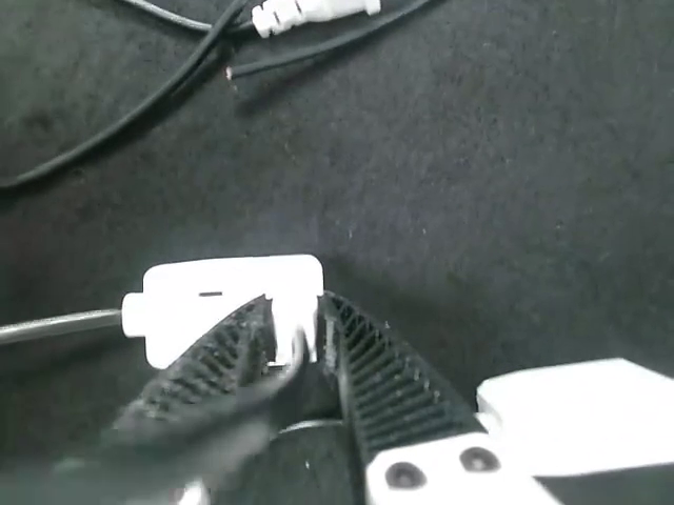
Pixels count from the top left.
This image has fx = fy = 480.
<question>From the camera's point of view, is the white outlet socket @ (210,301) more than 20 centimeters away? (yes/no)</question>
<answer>No.</answer>
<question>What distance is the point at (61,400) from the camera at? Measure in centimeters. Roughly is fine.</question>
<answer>15 centimeters.</answer>
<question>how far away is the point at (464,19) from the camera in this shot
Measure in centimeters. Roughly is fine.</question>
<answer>15 centimeters.</answer>
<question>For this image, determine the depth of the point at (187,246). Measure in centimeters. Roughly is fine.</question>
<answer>15 centimeters.</answer>
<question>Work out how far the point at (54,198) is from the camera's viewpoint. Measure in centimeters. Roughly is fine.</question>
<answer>15 centimeters.</answer>
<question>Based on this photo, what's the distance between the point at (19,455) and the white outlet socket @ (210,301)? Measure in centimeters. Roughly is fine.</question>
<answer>8 centimeters.</answer>
